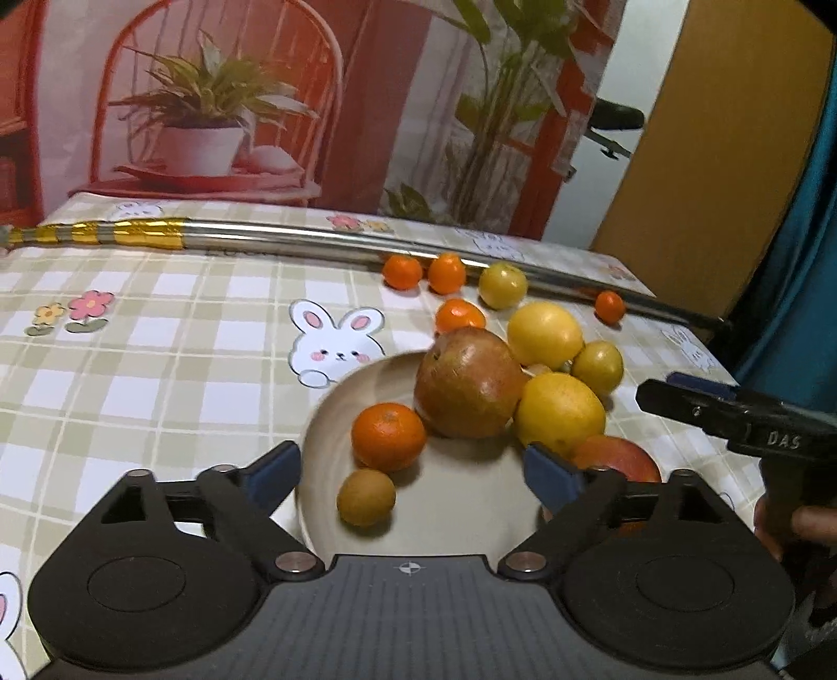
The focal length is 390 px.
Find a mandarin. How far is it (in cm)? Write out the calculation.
Pixel: (388, 438)
Edge pixels: (352, 427), (425, 447)
Size in the image = sqrt((425 - 352)**2 + (447 - 427)**2) = 76 px
Real size ~ 3.6 cm
Distance from the camera = focal length * real size / size in the image = 390 * 3.6 / 76 = 18.5 cm
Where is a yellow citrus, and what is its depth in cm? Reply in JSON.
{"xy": [560, 414], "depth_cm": 19.4}
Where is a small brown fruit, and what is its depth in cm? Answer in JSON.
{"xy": [367, 497], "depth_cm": 15.4}
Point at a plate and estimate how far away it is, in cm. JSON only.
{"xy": [325, 419], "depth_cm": 18.7}
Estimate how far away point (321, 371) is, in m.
0.237
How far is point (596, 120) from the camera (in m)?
0.774
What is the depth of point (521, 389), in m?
0.210
